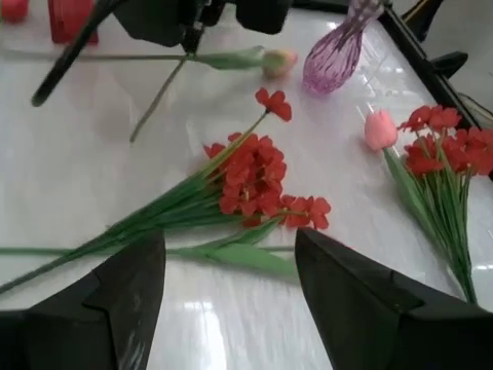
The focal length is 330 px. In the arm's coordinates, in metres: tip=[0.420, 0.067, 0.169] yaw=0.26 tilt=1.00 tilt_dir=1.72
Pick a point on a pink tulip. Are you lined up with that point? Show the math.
Pink tulip: at (381, 134)
Spot straight below the gripper: (173, 345)
Error right in the picture ≈ 0.226 m
Error up in the picture ≈ 0.226 m
Picture right, in the arm's axes = (cos(yaw), sin(yaw)) = (cos(0.26), sin(0.26)) = (0.966, 0.257)
Picture up, in the arm's axes = (-sin(yaw), cos(yaw)) = (-0.257, 0.966)
Move = error right × picture right + error up × picture up = 0.226 × (0.966, 0.257) + 0.226 × (-0.257, 0.966) = (0.160, 0.276) m
New position = tip + move = (0.420, 0.067) + (0.160, 0.276) = (0.580, 0.343) m
Distance to move = √(0.160² + 0.276²) = 0.319 m
Lined up (within 0.02 m)? 0.319 ≥ 0.02, so no
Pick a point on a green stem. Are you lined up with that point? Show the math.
Green stem: at (182, 61)
Spot straight below the gripper: (173, 345)
Error right in the picture ≈ -0.009 m (measured in the arm's xy plane; from this camera angle, the point appears right of the landing spot)
Error up in the picture ≈ 0.310 m
Picture right, in the arm's axes = (cos(yaw), sin(yaw)) = (cos(0.26), sin(0.26)) = (0.966, 0.257)
Picture up, in the arm's axes = (-sin(yaw), cos(yaw)) = (-0.257, 0.966)
Move = error right × picture right + error up × picture up = -0.009 × (0.966, 0.257) + 0.310 × (-0.257, 0.966) = (-0.088, 0.297) m
New position = tip + move = (0.420, 0.067) + (-0.088, 0.297) = (0.332, 0.364) m
Distance to move = √((-0.088)² + 0.297²) = 0.310 m
Lined up (within 0.02 m)? 0.310 ≥ 0.02, so no
